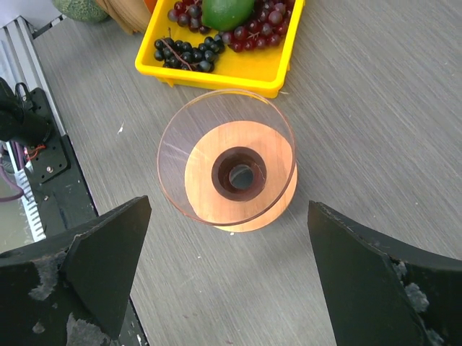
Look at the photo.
Does reaching the yellow fruit tray at (257, 71) mean moving the hand left or right?
Options: right | left

right

How far does the TCP still need to travel forward to reach the level of the yellow fruit tray at (257, 71)?
Options: 35 cm | 234 cm | 124 cm | 66 cm

35 cm

